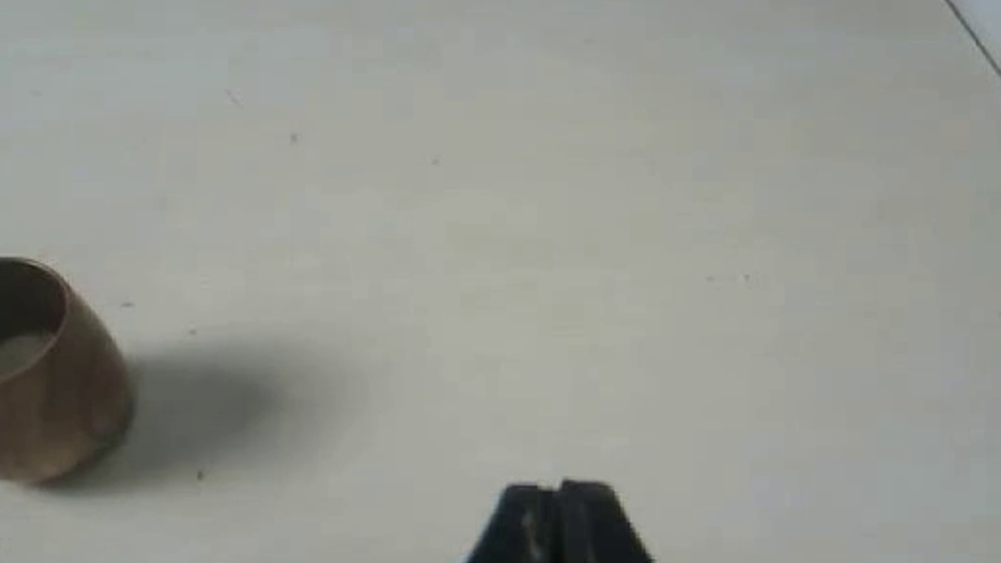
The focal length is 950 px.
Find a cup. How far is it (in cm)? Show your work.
Location: (29, 374)
Edges: (42, 266), (42, 482)
Apparent size = 482 - 266 = 216 px
Physical size ~ 8.7 cm
Depth = focal length * physical size / apparent size = 950 * 8.7 / 216 = 38.3 cm
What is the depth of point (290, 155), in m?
0.549
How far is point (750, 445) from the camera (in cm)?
42.7
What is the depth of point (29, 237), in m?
0.501
